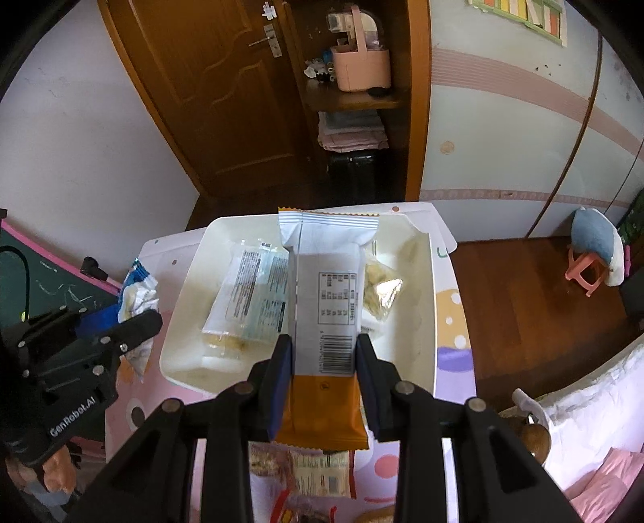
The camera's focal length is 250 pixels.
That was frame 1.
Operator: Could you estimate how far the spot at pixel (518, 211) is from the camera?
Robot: 860 millimetres
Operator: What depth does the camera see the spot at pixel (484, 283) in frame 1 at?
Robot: 987 millimetres
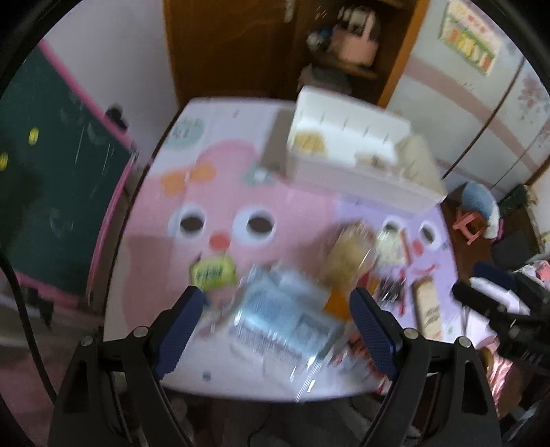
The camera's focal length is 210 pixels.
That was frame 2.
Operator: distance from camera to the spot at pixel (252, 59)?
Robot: 1077 millimetres
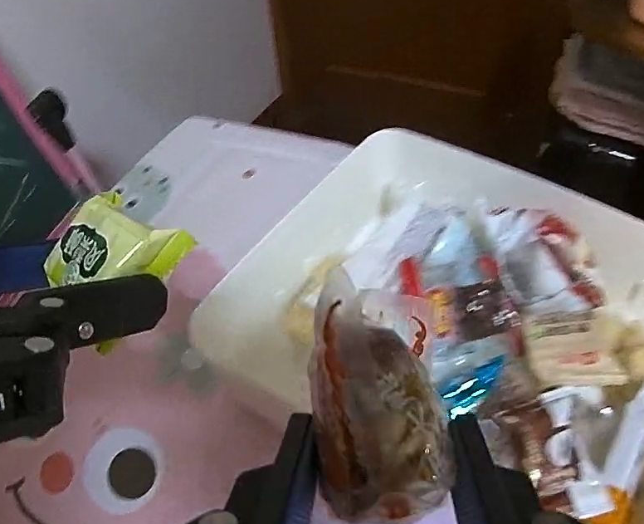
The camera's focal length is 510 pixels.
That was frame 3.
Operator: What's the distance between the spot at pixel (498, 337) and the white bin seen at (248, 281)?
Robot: 175 millimetres
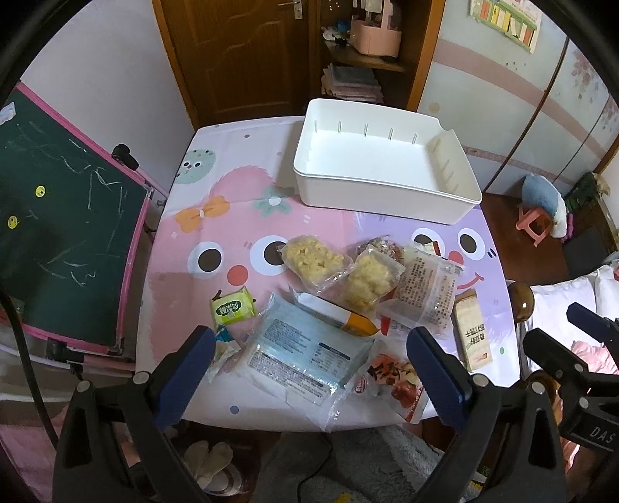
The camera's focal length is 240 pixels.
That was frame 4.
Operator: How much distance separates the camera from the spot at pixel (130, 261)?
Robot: 518 millimetres
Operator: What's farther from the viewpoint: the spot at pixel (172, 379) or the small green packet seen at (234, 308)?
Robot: the small green packet seen at (234, 308)
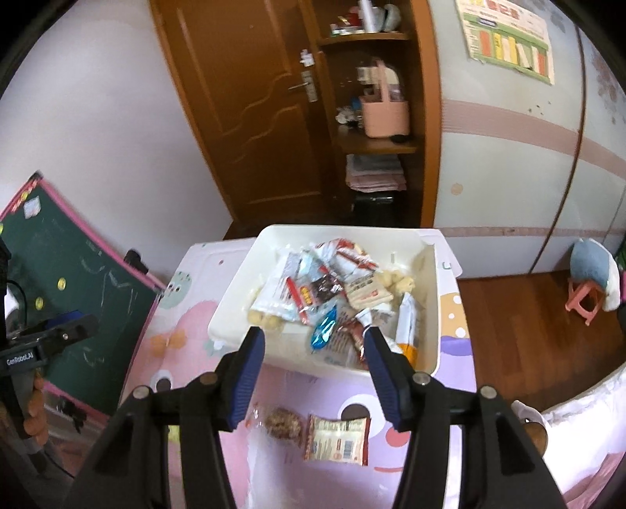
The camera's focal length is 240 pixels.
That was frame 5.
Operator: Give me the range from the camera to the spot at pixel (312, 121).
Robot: 1184 millimetres
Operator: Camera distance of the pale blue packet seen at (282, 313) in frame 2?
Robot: 257 millimetres
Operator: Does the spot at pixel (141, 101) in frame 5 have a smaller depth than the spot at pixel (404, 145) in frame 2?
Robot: no
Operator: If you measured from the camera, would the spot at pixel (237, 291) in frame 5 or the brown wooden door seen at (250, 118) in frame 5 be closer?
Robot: the spot at pixel (237, 291) in frame 5
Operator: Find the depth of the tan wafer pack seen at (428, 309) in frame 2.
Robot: 279 millimetres
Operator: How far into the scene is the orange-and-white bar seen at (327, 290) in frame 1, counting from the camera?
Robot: 110 millimetres
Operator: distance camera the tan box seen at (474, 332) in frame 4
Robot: 292 millimetres
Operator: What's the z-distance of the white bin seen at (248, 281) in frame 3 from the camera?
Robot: 340 millimetres
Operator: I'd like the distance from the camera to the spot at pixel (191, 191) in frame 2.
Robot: 361 millimetres
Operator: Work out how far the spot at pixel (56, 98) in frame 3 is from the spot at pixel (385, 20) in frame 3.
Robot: 1056 millimetres
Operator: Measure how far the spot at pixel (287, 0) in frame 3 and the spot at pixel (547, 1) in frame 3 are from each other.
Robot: 809 millimetres
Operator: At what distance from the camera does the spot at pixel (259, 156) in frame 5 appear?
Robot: 1382 millimetres
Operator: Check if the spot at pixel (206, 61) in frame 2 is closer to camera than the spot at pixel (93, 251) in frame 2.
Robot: no
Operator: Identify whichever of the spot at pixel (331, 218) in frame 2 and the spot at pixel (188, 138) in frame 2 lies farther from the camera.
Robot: the spot at pixel (188, 138) in frame 2
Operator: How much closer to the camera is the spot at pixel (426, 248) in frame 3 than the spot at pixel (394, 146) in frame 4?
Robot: 102 millimetres
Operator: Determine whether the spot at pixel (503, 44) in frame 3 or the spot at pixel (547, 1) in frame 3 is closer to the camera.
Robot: the spot at pixel (547, 1) in frame 3
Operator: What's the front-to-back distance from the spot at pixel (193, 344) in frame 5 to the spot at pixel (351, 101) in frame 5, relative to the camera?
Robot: 636 millimetres
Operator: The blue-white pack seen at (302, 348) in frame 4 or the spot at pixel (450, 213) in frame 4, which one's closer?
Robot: the blue-white pack seen at (302, 348) in frame 4
